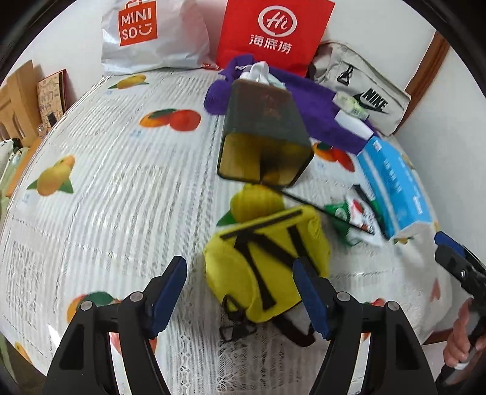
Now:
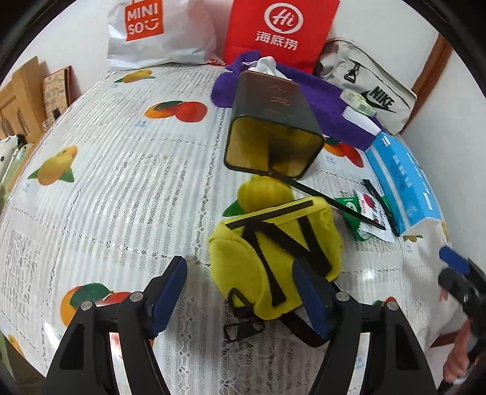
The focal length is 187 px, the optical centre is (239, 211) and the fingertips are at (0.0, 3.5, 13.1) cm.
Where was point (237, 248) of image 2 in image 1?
[230, 258]
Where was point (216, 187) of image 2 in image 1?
[210, 197]
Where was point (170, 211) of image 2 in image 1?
[167, 222]
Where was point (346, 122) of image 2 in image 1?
[338, 127]
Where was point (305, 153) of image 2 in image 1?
[295, 162]
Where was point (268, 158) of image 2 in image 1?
[259, 168]
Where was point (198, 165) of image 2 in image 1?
[192, 175]
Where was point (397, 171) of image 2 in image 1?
[388, 176]
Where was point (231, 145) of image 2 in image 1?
[224, 156]
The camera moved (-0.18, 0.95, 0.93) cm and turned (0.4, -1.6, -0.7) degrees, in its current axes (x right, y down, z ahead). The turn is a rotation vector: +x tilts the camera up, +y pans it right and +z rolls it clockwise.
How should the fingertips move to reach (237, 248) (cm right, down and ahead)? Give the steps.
Same point in image 1: (230, 258)
Lens distortion: too large to triangulate
Estimated depth ≈ 10.8 cm
Right of the camera = (x - centre x) * depth / focal length = (237 - 239) * 10.8 / 187 = -0.1 cm
Down from the camera = (y - centre y) * depth / focal length = (248 - 211) * 10.8 / 187 = 2.1 cm
Offset = (right, down, depth) - fingertips = (-0.1, 2.1, 10.8) - (0.0, 3.5, 13.1) = (-0.1, -1.4, -2.3) cm
Would closing now pinch that exact spot? no
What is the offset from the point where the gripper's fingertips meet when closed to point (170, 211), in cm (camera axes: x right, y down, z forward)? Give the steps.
Same point in image 1: (167, 222)
Lens distortion: too large to triangulate
Estimated depth ≈ 14.1 cm
Right of the camera ≈ -5.5 cm
Down from the camera ≈ 0.0 cm
Offset = (right, down, depth) - fingertips = (-5.5, 0.0, 14.1) - (0.0, 3.5, 13.1) = (-5.5, -3.5, 1.0) cm
Would closing now pinch that exact spot? no
